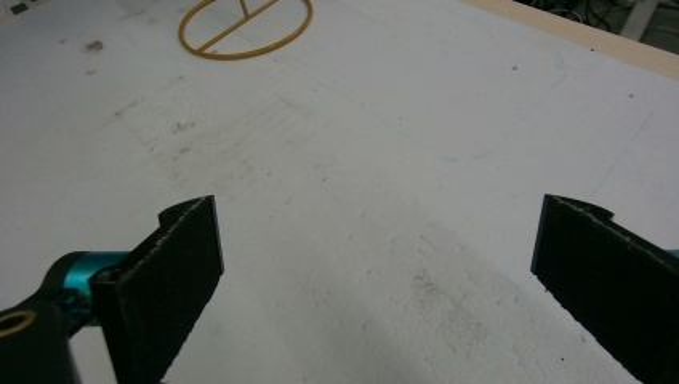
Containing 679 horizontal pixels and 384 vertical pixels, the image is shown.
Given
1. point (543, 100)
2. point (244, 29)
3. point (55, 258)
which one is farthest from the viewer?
point (244, 29)

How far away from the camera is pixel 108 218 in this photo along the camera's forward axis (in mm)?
258

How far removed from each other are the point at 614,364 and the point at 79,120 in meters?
0.445

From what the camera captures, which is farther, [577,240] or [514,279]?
[514,279]

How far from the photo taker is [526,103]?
285 millimetres

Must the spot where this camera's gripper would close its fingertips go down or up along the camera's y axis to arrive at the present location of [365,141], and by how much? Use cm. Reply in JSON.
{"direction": "up", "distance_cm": 4.9}

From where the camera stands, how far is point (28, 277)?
238mm

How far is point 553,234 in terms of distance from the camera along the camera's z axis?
86 mm

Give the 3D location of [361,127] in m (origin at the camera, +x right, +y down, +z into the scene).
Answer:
(0.019, -0.054, 0.286)

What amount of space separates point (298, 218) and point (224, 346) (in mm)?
91

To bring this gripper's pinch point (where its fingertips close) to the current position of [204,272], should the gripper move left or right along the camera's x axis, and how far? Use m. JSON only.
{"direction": "left", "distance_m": 0.042}

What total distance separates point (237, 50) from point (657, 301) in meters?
0.387

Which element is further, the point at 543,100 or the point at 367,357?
the point at 543,100

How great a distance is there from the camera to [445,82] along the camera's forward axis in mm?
308

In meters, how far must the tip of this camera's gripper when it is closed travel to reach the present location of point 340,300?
0.111

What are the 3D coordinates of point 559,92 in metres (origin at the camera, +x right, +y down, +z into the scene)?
(0.186, -0.085, 0.290)

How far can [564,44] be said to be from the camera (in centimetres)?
32.5

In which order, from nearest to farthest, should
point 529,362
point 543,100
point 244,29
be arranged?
point 529,362, point 543,100, point 244,29

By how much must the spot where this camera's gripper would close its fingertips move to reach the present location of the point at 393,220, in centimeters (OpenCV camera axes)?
(2.8, 1.0, 12.2)

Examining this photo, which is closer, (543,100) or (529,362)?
(529,362)

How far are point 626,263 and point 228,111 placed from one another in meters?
0.304

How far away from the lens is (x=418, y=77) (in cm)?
31.5

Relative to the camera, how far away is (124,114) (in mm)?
326

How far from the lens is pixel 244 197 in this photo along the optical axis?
10.12 inches

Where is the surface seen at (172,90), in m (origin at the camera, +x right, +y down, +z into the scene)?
(-0.163, -0.101, 0.340)

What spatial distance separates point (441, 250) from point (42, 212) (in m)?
0.301

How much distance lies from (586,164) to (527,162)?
1.58 inches
